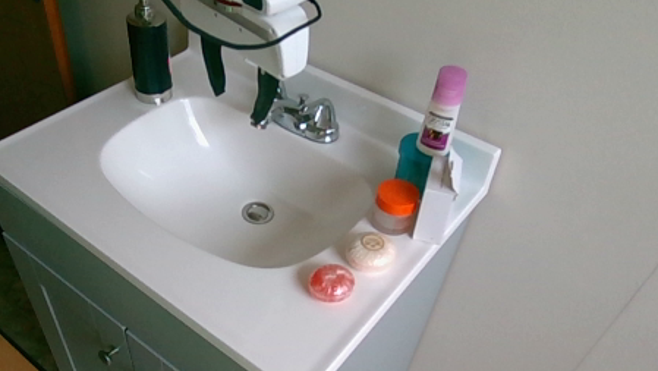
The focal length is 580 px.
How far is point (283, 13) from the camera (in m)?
0.607
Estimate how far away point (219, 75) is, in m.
0.771
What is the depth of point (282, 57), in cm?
62.9
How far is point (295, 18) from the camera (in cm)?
61.3
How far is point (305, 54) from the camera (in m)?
0.646
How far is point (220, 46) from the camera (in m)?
0.743
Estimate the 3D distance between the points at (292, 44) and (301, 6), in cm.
4.1
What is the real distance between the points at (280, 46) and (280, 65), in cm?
2.6
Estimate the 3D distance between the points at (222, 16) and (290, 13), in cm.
10.3
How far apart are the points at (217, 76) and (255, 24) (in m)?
0.141
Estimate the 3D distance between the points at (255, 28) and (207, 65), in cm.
13.2
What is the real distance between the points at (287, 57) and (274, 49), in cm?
2.0
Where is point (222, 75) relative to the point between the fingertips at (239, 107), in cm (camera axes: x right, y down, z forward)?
-2.4, -4.3, 0.0
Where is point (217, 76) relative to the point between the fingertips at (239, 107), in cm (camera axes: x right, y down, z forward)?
-2.9, -4.0, -0.4
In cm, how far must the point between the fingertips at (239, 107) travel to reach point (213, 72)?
5.7
